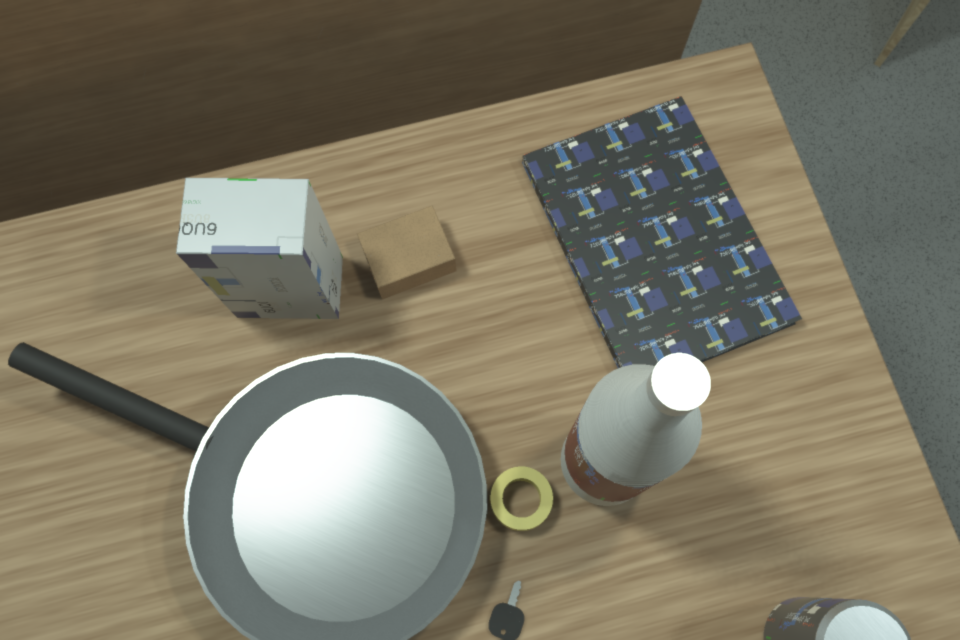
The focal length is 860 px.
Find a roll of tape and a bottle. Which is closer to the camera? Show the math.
Roll of tape: pixel (533, 480), depth ≈ 71.1 cm
Bottle: pixel (635, 429), depth ≈ 50.9 cm
Compare the depths: 50.9 < 71.1
Closer: bottle
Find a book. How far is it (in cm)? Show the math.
Location: (658, 239)
Opposite edges: (607, 123), (715, 356)
Apparent size = √((715 - 607)² + (356 - 123)²) = 257 px
Actual size ≈ 24.0 cm
Depth = focal length × actual size / apparent size = 860 × 24.0 / 257 = 80.3 cm
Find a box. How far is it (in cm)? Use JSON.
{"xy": [261, 247], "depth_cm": 62.2}
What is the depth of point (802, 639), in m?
0.603
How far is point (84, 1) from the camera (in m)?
0.731
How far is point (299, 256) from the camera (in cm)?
62.4
